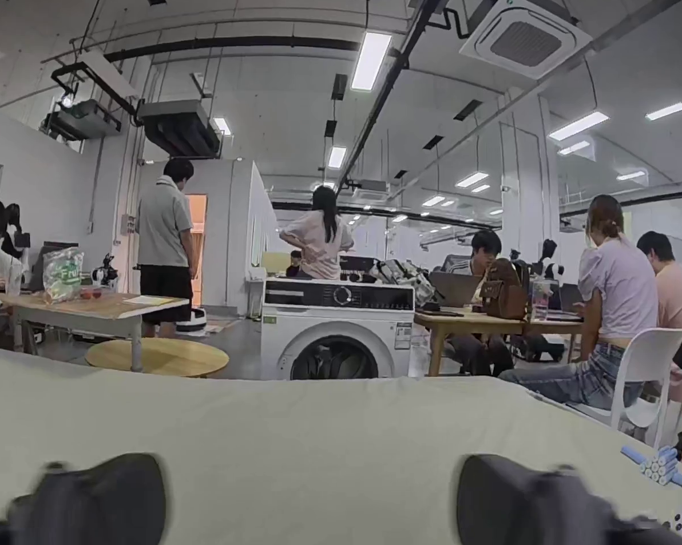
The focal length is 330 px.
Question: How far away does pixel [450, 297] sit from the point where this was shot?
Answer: About 1.627 m

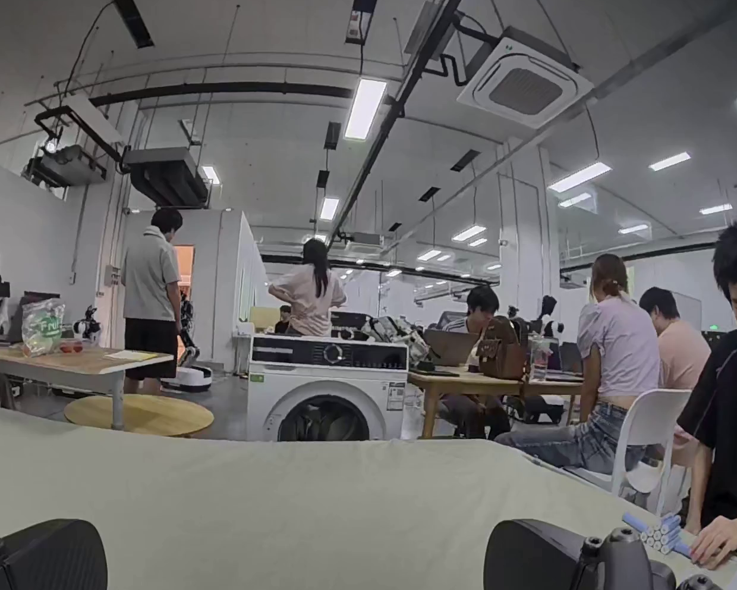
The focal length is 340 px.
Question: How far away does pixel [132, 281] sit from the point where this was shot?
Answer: About 1.976 m

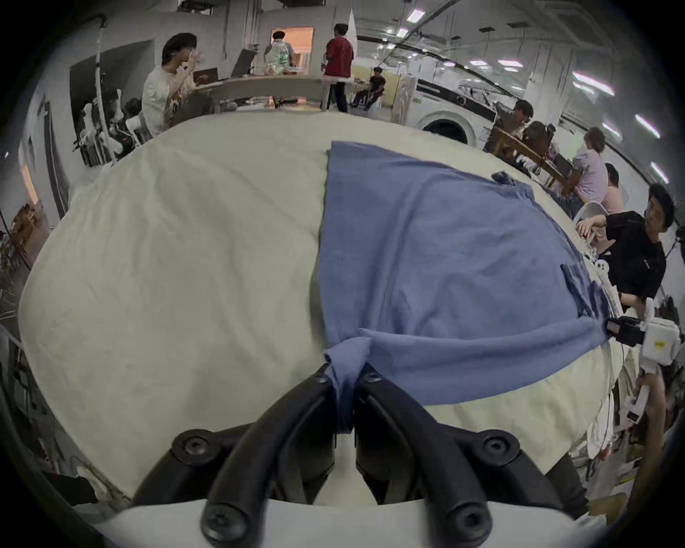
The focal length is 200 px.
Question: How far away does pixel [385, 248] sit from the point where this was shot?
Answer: About 0.192 m

